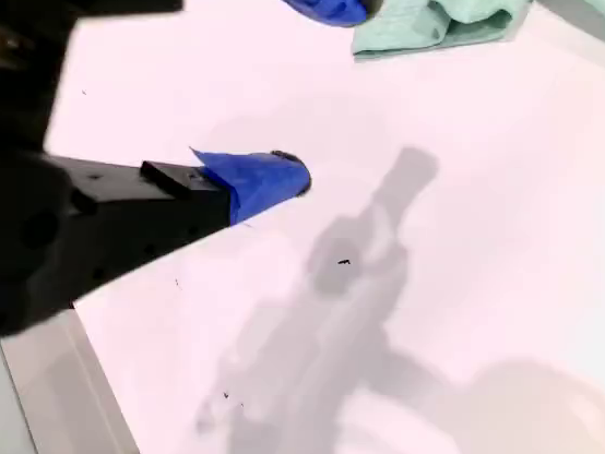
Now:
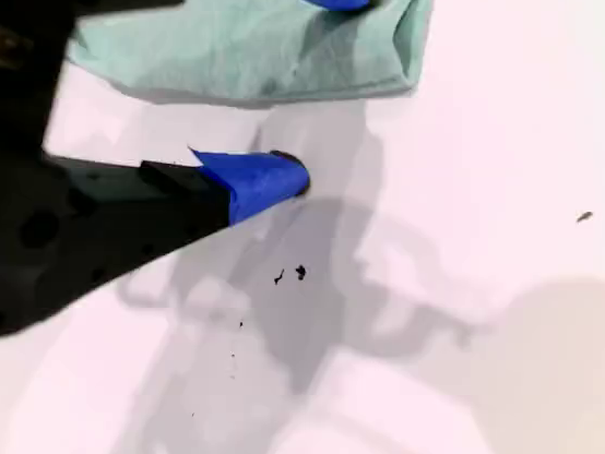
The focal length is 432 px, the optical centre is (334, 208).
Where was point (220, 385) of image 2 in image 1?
out of view
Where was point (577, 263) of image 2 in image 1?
out of view
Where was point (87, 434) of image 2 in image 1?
[495, 449]
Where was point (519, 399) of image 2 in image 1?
out of view
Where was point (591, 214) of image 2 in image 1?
out of view
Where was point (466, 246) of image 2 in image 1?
out of view
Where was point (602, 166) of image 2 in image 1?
out of view
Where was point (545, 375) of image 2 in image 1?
out of view
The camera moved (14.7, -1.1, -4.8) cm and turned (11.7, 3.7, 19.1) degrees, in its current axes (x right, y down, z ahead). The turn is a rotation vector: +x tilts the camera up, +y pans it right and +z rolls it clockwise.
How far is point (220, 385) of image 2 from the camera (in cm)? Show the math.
In image 1: out of view, so can't triangulate
Depth ≈ 11.4 cm
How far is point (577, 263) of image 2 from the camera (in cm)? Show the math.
In image 1: out of view, so can't triangulate
Depth ≈ 6.9 cm
